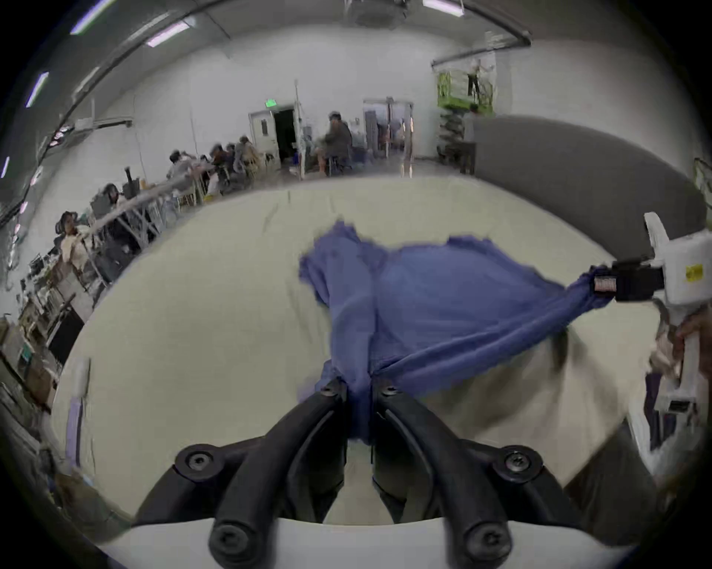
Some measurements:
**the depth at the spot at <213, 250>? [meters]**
Approximately 0.531 m.

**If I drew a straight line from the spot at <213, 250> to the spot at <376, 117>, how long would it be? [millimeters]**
Close to 7178 mm.

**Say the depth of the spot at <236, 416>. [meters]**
Looks like 0.194 m.

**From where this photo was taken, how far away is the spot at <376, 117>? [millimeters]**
The camera is 5320 mm from the spot at <376, 117>.

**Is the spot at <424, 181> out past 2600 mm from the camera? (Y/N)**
N.

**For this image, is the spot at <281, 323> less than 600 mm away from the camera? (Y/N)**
Y.

